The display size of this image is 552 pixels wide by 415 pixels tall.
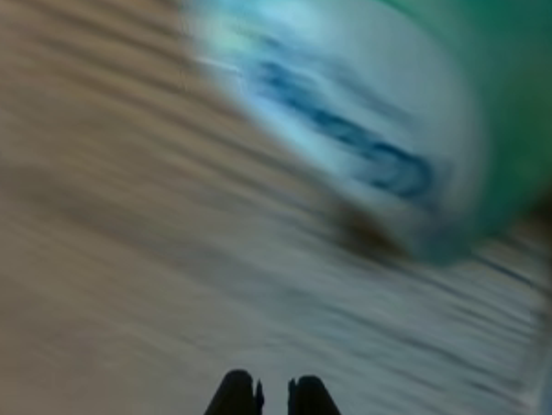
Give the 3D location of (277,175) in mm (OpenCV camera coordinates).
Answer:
(0, -6, 113)

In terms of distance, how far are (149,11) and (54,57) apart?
2.5cm

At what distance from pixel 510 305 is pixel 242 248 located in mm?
53

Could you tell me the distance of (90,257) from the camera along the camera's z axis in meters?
0.139

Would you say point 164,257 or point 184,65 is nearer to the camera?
point 184,65

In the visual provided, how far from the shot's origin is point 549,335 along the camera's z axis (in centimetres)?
10.7

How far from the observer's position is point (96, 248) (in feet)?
0.452

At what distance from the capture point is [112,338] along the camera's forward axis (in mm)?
148

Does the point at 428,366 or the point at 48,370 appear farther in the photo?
the point at 48,370

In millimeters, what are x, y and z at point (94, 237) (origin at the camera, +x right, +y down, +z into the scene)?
(-41, 7, 136)

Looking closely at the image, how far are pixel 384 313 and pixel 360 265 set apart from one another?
0.44 inches

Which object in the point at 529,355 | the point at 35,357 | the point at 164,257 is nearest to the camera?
the point at 529,355

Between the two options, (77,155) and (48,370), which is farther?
(48,370)

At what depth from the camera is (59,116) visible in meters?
0.126

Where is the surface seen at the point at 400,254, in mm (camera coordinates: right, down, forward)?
(23, 9, 110)

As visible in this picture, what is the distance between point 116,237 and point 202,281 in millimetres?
22

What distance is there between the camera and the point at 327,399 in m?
0.083

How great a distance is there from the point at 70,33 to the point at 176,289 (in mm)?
58

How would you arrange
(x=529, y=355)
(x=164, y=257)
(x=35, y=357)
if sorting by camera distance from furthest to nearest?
(x=35, y=357), (x=164, y=257), (x=529, y=355)

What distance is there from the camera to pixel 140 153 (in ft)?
0.401

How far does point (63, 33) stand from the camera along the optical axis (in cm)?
11.7

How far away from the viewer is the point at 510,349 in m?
0.111

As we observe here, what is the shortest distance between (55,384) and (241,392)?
98mm
